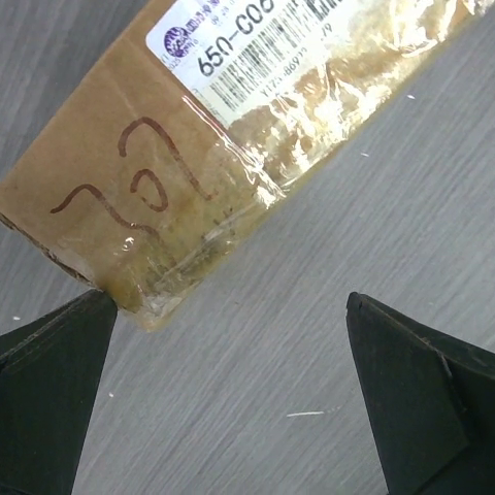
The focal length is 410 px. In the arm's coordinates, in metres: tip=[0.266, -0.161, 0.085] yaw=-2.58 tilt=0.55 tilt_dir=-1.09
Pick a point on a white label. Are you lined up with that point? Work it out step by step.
White label: at (238, 54)
Spot straight below the gripper: (223, 239)
Offset right in the image ≈ 0.002 m
Offset up in the image ≈ 0.082 m
Image right, in the arm's axes = (cos(yaw), sin(yaw)) = (cos(-2.58), sin(-2.58)) = (-0.846, -0.533)
Image up, in the arm's axes = (-sin(yaw), cos(yaw)) = (0.533, -0.846)
Move = offset right * image right + offset up * image up = 0.002 * (-0.846, -0.533) + 0.082 * (0.533, -0.846) = (0.042, -0.070) m
Goal = tip + move = (0.266, -0.161) + (0.042, -0.070) = (0.308, -0.231) m
Length of the move = sqrt(0.042^2 + (-0.070)^2) = 0.082 m
Lined up (within 0.02 m)? 0.082 >= 0.02, so no
